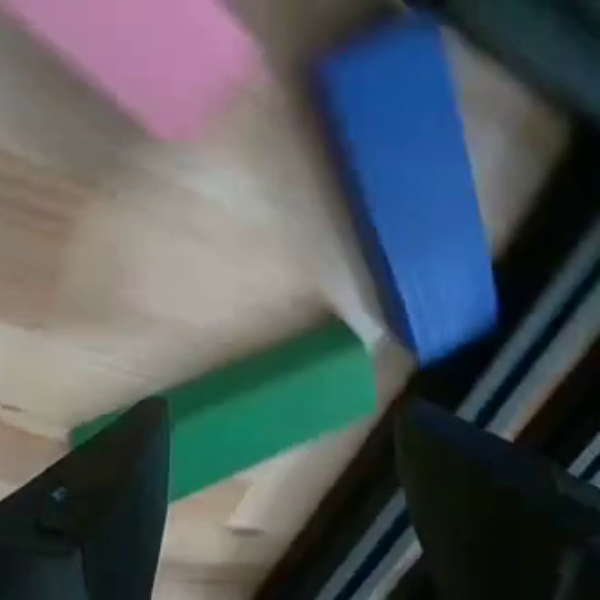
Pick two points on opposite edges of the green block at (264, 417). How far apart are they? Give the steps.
True size ≈ 2.7 cm
Edges: (240, 359), (279, 452)
Size in pixels = √((279 − 240)² + (452 − 359)²) = 101 px
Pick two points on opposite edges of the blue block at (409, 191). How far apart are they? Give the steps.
True size ≈ 2.6 cm
Edges: (351, 207), (472, 174)
Size in pixels = √((472 − 351)² + (207 − 174)²) = 125 px
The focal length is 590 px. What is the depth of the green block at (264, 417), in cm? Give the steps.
Depth = focal length × true size ÷ size in pixels = 590 × 2.7 ÷ 101 = 15.8 cm
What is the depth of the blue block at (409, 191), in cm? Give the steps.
Depth = focal length × true size ÷ size in pixels = 590 × 2.6 ÷ 125 = 12.3 cm
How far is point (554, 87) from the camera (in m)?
0.122
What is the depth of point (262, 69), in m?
0.115
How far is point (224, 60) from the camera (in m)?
0.102
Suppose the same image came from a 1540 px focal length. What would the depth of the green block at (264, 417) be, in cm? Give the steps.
Depth = focal length × true size ÷ size in pixels = 1540 × 2.7 ÷ 101 = 41.2 cm
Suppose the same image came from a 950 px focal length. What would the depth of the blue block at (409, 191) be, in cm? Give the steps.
Depth = focal length × true size ÷ size in pixels = 950 × 2.6 ÷ 125 = 19.8 cm
